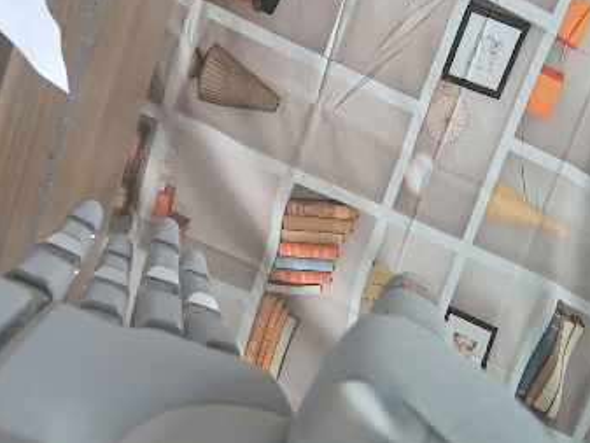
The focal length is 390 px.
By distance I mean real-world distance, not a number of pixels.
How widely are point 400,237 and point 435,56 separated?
246 millimetres

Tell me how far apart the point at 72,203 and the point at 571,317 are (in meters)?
0.77

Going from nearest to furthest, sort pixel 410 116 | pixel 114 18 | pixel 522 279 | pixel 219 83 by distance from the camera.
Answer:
pixel 114 18 → pixel 219 83 → pixel 410 116 → pixel 522 279

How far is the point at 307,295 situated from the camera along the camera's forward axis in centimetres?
59.7

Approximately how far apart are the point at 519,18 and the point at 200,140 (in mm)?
489

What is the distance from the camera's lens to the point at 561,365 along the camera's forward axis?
730 mm

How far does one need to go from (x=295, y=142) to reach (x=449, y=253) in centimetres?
28.8

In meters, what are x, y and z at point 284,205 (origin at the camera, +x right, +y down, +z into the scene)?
(-0.021, -0.021, 0.589)

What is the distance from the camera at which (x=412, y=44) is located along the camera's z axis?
2.026 ft

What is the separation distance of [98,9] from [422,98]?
0.49 meters

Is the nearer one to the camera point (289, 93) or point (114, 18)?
point (114, 18)

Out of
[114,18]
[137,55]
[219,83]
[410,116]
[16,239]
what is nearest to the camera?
[16,239]

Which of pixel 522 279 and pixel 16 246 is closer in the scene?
pixel 16 246

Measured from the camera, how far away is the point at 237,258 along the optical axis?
573 millimetres

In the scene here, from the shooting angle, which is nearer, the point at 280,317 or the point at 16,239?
the point at 16,239

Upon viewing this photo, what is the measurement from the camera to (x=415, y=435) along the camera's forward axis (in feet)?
0.17

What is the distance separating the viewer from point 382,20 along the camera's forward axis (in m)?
0.60

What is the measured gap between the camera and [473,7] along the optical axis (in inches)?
25.02

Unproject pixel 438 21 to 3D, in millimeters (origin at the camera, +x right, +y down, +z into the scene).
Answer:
(195, -263, 624)

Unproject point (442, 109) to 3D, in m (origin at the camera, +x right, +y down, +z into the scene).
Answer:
(0.205, -0.151, 0.638)

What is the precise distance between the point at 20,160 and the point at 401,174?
531 mm

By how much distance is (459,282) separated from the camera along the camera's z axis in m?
0.67

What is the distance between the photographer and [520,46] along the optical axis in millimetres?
659
